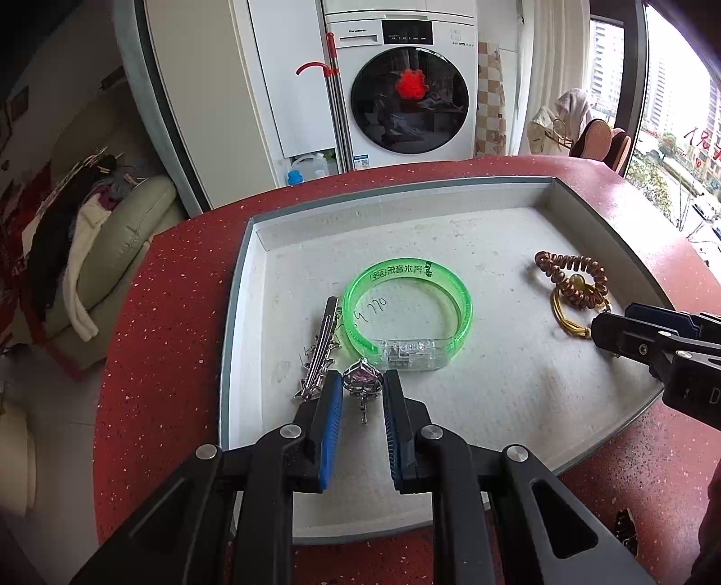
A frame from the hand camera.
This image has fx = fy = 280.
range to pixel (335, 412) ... 4 inches.
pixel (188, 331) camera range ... 7 inches.
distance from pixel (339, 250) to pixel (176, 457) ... 7 inches.
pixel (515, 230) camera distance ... 8 inches.
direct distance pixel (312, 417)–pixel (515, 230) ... 9 inches.
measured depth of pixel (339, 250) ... 8 inches.
